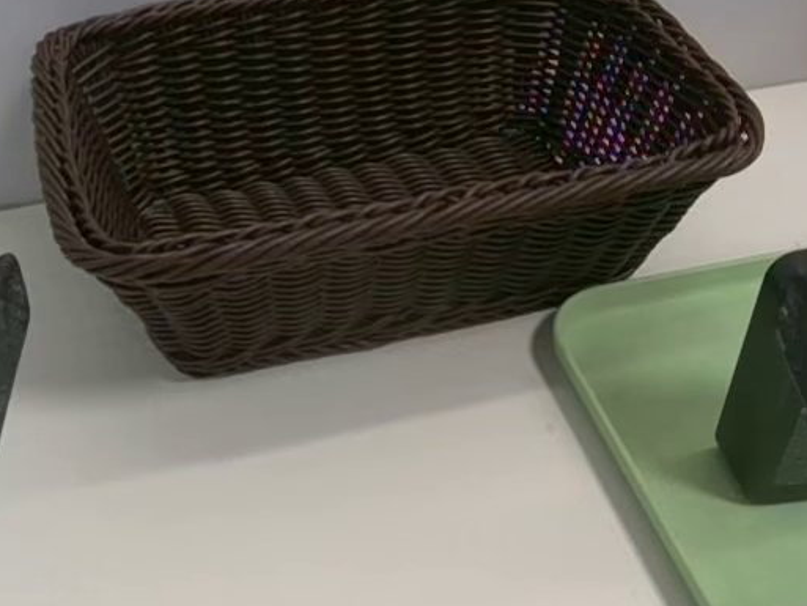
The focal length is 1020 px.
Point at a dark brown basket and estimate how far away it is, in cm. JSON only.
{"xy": [361, 159], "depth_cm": 56.7}
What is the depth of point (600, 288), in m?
0.468
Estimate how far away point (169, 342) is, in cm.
44.0
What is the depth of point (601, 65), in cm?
51.7
